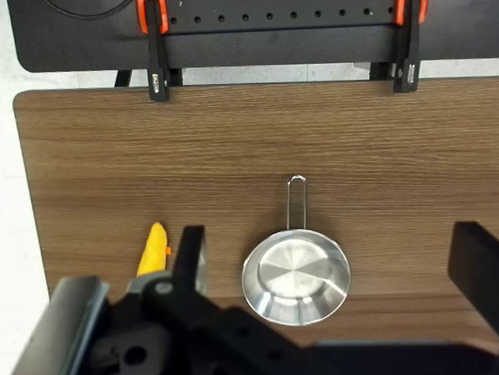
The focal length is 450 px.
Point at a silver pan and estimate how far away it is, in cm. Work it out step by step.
Pixel: (297, 270)
Opposite edges: (267, 238), (349, 283)
Apparent span = √((349 - 267)² + (283 - 238)²) = 94 px
Physical span ≈ 11.9 cm
Distance from the camera = focal length · physical span / apparent span = 450 · 11.9 / 94 = 57.0 cm
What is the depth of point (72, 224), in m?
0.57
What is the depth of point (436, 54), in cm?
50.2
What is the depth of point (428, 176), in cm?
55.1
